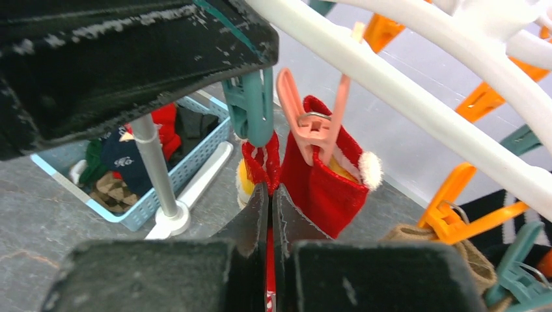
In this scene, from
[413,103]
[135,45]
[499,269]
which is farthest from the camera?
[499,269]

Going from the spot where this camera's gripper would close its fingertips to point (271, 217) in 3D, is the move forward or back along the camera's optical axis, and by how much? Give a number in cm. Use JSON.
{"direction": "back", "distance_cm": 4.7}

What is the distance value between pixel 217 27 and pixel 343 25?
490mm

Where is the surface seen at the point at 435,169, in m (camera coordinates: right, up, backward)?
(0.322, -0.025, -0.561)

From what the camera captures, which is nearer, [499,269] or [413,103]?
[413,103]

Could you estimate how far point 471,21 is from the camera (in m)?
0.114

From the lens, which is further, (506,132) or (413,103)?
(506,132)

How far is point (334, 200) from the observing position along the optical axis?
155mm

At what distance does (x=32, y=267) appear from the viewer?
443 mm

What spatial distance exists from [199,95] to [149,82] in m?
0.532

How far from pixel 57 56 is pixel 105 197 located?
0.518 meters

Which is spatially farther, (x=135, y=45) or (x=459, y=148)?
(x=459, y=148)

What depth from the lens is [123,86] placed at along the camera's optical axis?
3.14 inches

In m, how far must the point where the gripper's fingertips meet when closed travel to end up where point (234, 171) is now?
0.444

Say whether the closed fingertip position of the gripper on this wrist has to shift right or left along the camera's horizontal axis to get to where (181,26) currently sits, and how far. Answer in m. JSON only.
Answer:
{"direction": "left", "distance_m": 0.026}

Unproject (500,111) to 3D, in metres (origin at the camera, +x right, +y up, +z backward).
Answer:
(0.345, 0.070, -0.427)

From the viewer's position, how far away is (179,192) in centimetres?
53.5

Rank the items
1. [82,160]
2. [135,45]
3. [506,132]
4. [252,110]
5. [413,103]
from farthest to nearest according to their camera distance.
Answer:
[82,160]
[506,132]
[252,110]
[413,103]
[135,45]

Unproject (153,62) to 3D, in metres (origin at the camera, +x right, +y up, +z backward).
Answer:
(-0.035, 0.028, -0.082)

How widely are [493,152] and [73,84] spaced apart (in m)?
0.134

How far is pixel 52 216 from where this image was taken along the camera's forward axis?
0.489 m

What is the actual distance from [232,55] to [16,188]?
62.0 centimetres

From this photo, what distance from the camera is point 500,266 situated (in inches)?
5.72

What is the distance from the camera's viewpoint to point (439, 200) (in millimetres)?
141

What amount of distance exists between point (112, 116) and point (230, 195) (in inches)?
19.17

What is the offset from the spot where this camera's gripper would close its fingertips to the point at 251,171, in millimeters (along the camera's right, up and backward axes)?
(-11, 8, -7)

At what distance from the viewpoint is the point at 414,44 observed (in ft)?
1.484
